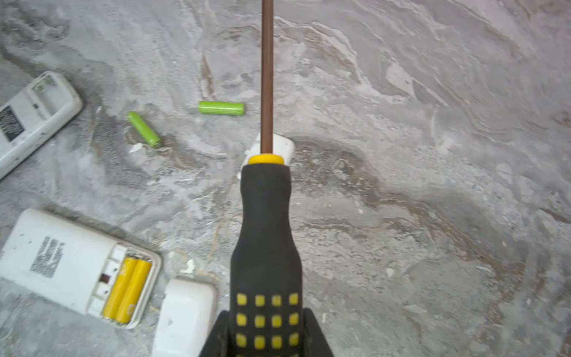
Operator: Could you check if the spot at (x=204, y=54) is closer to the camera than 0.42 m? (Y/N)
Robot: Y.
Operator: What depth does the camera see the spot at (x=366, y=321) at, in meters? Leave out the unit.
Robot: 0.180
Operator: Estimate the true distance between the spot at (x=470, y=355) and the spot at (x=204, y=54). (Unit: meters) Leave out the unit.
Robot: 0.320
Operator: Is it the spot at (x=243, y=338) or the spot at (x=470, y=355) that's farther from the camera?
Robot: spot at (x=470, y=355)
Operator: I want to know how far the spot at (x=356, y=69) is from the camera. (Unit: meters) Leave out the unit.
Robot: 0.243
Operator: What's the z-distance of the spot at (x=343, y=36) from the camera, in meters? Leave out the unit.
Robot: 0.255
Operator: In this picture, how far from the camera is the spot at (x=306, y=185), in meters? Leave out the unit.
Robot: 0.210
